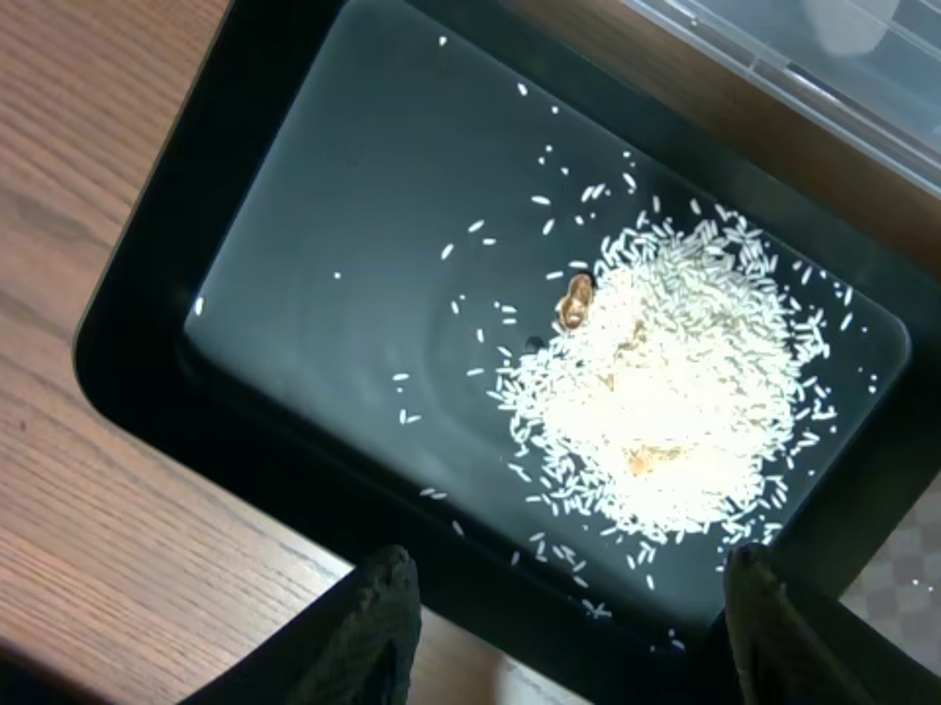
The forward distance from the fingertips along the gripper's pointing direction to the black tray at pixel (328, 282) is 16.3 cm.
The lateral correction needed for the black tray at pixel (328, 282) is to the left.
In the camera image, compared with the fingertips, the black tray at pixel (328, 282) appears higher.
